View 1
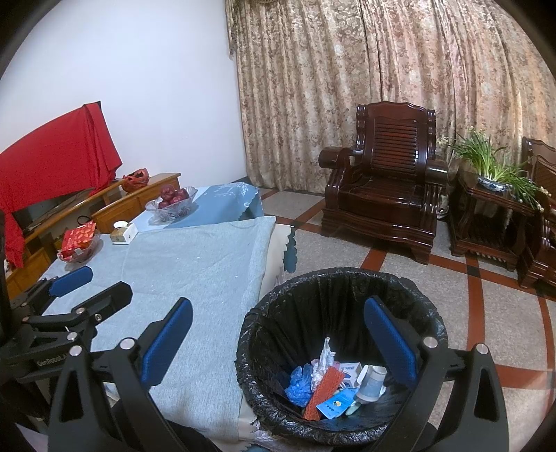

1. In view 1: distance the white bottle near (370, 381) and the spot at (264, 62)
2.84 meters
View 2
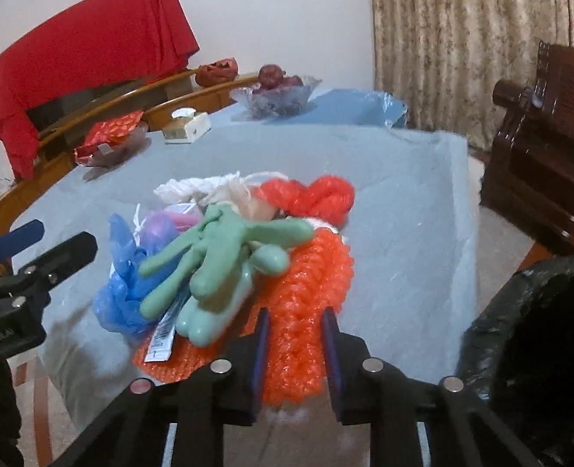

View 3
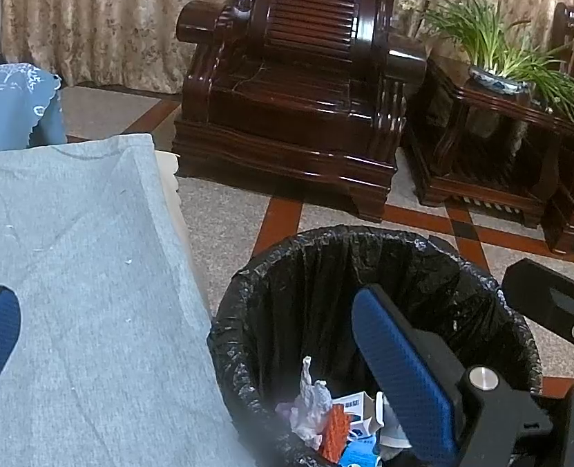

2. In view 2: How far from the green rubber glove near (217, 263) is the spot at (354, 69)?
2.52 meters
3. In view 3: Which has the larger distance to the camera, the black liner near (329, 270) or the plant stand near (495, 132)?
the plant stand
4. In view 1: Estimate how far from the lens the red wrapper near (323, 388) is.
0.35 meters
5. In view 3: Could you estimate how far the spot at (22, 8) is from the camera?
1.92 meters
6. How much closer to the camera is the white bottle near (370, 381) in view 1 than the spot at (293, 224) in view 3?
1.08 meters
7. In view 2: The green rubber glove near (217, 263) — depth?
0.14 meters
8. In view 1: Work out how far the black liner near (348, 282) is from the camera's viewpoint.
0.42 meters
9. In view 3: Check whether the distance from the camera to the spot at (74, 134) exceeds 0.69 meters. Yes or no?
yes
